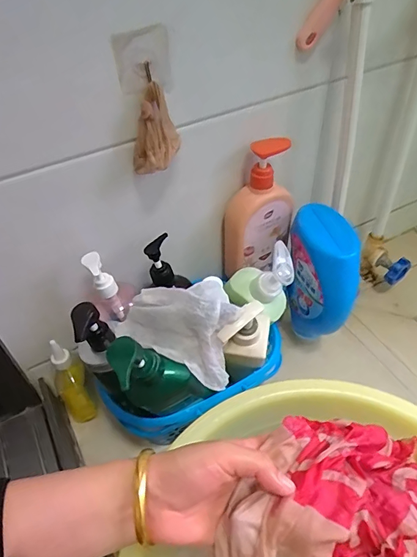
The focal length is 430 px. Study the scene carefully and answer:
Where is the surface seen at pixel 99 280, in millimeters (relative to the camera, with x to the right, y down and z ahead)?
(-133, 3, 521)

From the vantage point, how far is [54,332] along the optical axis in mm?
627

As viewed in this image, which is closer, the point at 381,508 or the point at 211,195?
the point at 381,508

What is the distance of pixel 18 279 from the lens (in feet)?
1.864

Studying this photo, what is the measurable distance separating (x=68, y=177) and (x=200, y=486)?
345mm

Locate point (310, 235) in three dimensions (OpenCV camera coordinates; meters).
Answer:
(0.141, -0.058, 0.586)

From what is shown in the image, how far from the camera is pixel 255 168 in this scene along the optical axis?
1.855 feet

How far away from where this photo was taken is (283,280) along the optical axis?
50.0 centimetres

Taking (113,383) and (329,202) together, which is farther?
(329,202)

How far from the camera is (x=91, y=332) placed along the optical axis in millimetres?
478

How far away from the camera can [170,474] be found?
0.996 feet

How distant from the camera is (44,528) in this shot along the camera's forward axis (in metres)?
0.282

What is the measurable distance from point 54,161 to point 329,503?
40.0 cm

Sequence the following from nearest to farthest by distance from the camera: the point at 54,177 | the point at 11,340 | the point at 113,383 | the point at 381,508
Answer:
the point at 381,508 → the point at 54,177 → the point at 113,383 → the point at 11,340

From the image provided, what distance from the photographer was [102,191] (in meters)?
0.511

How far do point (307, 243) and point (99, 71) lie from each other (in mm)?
350

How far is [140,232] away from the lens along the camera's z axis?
0.562 meters

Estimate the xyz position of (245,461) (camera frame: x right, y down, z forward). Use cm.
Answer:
(2.7, 13.2, 30.6)

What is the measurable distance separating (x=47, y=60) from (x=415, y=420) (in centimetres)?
47.6

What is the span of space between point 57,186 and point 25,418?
38.6 centimetres

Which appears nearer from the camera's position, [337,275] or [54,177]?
[54,177]

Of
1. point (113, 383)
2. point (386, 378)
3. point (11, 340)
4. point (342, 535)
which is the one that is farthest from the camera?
point (386, 378)

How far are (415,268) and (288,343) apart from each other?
12.72 inches
